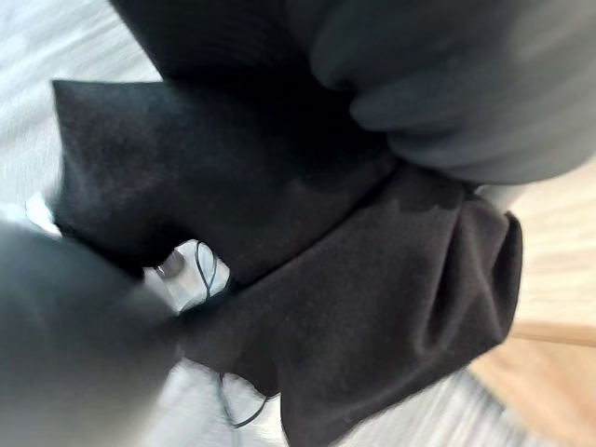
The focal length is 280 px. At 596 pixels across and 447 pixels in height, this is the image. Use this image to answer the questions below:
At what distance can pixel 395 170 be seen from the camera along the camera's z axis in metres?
0.076

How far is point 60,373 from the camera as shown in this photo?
0.079 metres

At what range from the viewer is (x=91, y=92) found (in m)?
0.072

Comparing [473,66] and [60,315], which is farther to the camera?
[60,315]

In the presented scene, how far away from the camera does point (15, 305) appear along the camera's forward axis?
0.215 ft

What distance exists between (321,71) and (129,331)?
93mm

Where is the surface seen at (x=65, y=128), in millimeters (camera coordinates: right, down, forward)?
(-63, -27, 74)

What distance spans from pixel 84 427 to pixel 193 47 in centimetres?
11.9

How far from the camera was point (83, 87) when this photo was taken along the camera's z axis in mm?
72

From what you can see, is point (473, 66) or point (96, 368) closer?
point (473, 66)

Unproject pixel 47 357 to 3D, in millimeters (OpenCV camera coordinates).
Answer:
(-65, 31, 70)

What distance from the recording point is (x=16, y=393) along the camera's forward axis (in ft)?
0.210

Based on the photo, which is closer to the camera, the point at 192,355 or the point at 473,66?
the point at 473,66

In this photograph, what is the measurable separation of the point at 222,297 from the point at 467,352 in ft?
0.244

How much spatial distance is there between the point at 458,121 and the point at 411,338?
0.053m

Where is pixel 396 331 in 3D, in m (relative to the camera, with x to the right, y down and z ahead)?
(0.023, 0.026, 0.073)

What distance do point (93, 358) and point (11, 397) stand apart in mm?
20

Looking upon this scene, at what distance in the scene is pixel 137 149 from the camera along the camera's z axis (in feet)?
0.238

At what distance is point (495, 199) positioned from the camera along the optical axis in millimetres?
90

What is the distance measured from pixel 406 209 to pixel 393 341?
0.113 feet

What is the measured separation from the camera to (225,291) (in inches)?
3.29
